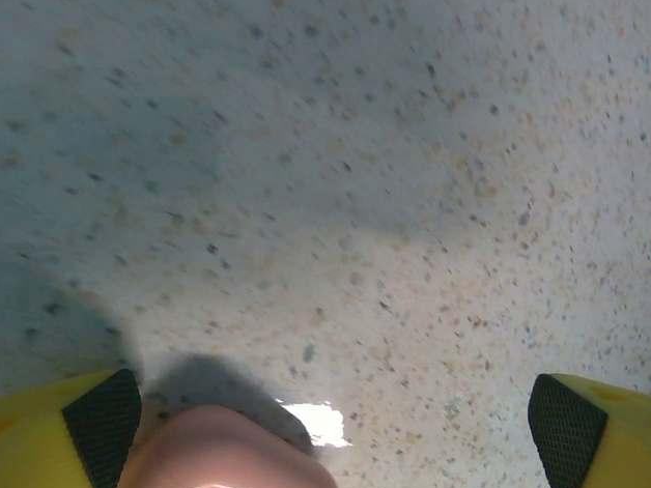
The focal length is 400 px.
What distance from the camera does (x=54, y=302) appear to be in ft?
0.292

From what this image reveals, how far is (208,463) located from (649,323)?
19.5cm

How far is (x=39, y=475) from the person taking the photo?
0.213ft

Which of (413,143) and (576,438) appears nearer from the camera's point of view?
(576,438)

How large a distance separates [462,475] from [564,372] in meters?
0.059

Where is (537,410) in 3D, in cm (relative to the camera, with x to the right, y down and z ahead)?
(4.8, 3.7, 8.9)

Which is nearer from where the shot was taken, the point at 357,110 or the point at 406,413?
the point at 357,110

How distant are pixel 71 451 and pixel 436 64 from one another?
12.2 centimetres

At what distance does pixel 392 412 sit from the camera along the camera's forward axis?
13.4cm

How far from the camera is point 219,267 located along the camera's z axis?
0.101m

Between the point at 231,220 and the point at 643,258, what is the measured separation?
0.171 m

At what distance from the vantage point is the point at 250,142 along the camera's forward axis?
97 millimetres

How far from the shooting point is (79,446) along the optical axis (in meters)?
0.074

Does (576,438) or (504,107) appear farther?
(504,107)

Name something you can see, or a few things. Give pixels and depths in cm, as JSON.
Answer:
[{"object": "pink case", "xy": [219, 457], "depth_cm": 9.1}]

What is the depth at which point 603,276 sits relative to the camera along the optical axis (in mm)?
160

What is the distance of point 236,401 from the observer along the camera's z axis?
0.111 m

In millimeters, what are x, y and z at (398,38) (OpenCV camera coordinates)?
(19, -54, 106)
